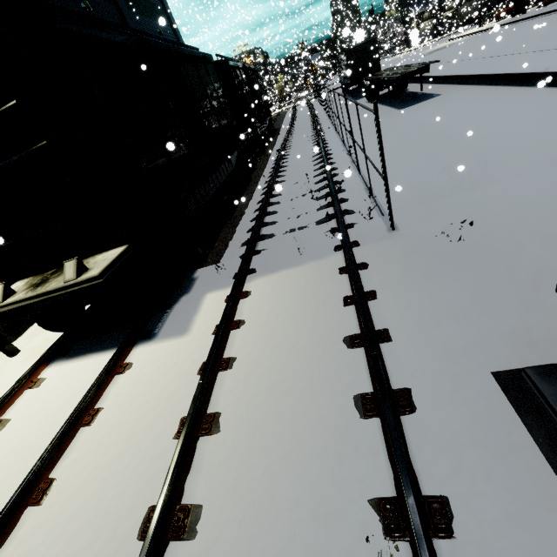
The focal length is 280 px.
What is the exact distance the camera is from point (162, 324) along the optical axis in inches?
205

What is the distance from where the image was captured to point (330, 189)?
308 inches

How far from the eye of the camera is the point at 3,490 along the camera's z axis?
11.2 feet

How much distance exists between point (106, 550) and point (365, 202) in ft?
22.5

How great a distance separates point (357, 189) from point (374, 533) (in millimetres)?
6934

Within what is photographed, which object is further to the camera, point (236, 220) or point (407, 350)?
point (236, 220)

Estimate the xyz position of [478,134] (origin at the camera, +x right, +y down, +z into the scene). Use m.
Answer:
(6.17, -4.45, 8.61)

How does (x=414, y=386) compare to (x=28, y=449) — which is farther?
(x=28, y=449)

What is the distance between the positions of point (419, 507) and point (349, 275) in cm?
297

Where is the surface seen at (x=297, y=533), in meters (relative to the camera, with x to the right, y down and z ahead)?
(0.14, 1.93, 2.10)

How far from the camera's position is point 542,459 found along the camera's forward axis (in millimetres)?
1967

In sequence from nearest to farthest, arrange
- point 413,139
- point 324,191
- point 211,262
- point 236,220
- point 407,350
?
point 407,350 → point 211,262 → point 324,191 → point 236,220 → point 413,139

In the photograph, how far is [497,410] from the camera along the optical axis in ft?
7.54

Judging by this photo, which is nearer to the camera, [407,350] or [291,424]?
[291,424]

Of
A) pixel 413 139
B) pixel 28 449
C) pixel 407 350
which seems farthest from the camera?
pixel 413 139

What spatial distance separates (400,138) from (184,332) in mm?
10183

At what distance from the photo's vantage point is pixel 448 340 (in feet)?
9.63

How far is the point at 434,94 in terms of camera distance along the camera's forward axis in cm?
1577

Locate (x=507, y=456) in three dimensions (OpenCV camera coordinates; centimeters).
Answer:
(168, 131, 204)

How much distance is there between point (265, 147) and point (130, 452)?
19.5m

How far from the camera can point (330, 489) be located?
7.41ft

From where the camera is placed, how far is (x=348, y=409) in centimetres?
272

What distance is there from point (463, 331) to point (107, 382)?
16.2 ft
